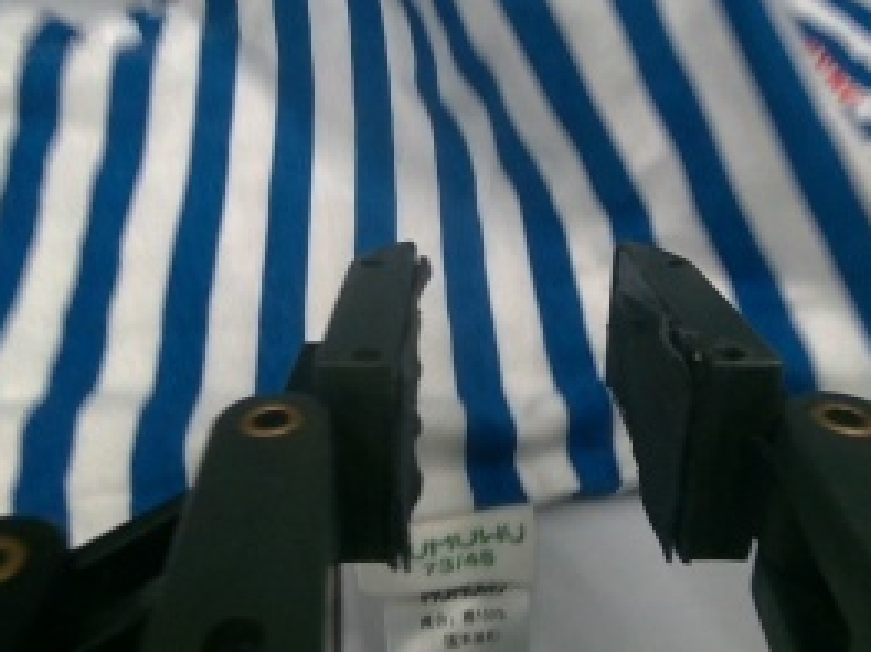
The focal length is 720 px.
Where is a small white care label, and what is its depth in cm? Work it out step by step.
Position in the image: (445, 580)
Endpoints: (359, 577), (534, 577)
Size in pixels = 534 - 359 = 175 px
True size ~ 2.9 cm
Distance from the camera = focal length * true size / size in pixels = 720 * 2.9 / 175 = 11.9 cm
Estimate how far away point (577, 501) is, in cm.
12.9
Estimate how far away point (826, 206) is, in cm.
15.0
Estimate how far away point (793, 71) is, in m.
0.15
